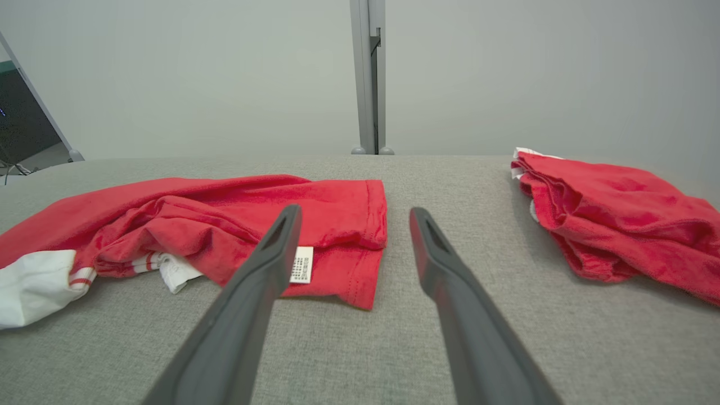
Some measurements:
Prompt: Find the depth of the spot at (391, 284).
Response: 19.6 centimeters

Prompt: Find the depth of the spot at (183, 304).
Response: 19.2 centimeters

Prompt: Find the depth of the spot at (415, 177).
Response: 32.7 centimeters

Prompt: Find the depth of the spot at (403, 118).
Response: 64.5 centimeters

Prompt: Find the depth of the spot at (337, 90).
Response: 63.3 centimeters

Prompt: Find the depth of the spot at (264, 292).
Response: 7.2 centimeters

